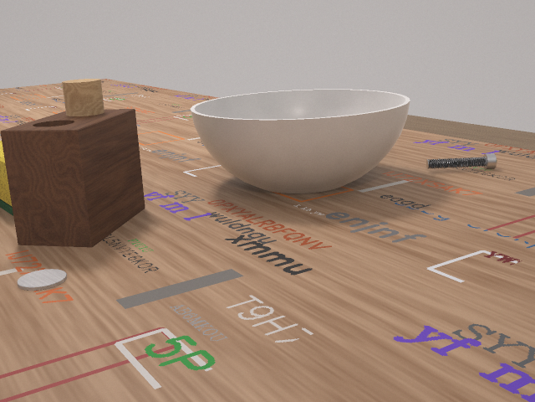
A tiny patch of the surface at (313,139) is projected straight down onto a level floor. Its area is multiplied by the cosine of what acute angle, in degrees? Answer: 72 degrees
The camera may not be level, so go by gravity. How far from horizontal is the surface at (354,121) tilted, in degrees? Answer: 81 degrees
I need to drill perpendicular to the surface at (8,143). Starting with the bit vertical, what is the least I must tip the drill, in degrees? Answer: 90 degrees
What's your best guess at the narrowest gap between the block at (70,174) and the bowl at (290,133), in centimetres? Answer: 4.4 cm
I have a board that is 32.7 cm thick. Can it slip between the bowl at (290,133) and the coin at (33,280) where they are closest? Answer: no
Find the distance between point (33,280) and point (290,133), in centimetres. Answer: 18.2 cm
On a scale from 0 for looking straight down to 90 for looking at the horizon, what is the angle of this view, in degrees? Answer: 74 degrees
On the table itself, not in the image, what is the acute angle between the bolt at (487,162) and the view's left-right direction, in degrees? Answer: 0 degrees
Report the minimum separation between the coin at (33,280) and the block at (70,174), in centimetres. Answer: 3.9 cm
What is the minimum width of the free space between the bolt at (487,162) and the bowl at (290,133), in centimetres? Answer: 3.6 cm
